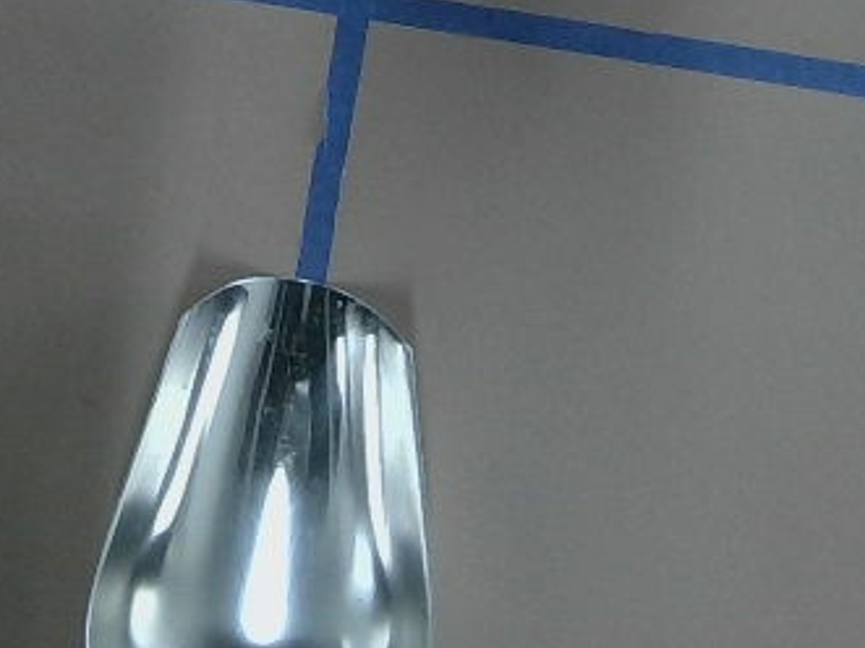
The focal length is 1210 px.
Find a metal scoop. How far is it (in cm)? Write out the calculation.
Location: (257, 628)
Edges: (111, 531), (422, 531)
Size in the image = 422 - 111 = 311 px
Physical size ~ 9.4 cm
Distance = focal length * physical size / size in the image = 1210 * 9.4 / 311 = 36.6 cm
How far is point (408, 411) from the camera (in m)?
0.373
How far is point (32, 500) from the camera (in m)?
0.384
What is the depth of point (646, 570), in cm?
38.2
